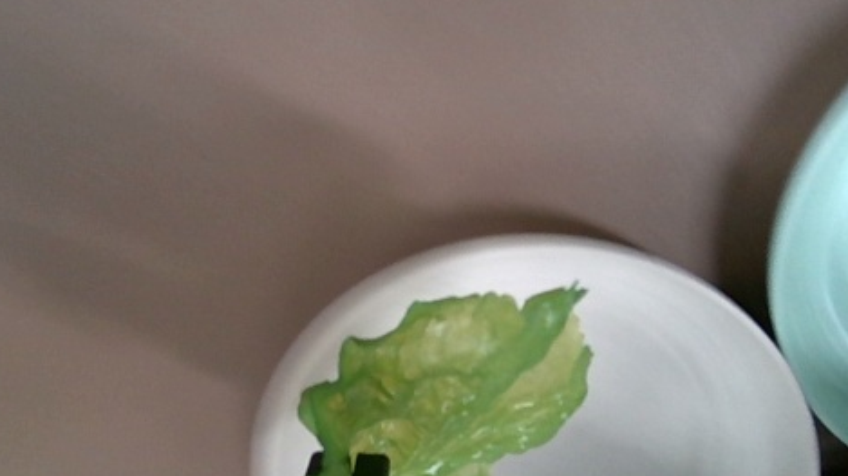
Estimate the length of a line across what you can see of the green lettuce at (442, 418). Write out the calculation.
Physical size ≈ 6.7 cm
Edges: (312, 431), (578, 406)
Size in pixels = √((578 - 312)² + (431 - 406)²) = 267 px
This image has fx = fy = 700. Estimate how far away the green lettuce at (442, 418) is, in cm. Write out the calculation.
Distance from the camera = focal length · physical size / size in pixels = 700 · 6.7 / 267 = 17.6 cm
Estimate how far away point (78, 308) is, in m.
0.32
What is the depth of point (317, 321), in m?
0.30
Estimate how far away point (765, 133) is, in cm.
26.4
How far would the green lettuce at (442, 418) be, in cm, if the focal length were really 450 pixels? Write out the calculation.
Distance from the camera = focal length · physical size / size in pixels = 450 · 6.7 / 267 = 11.3 cm
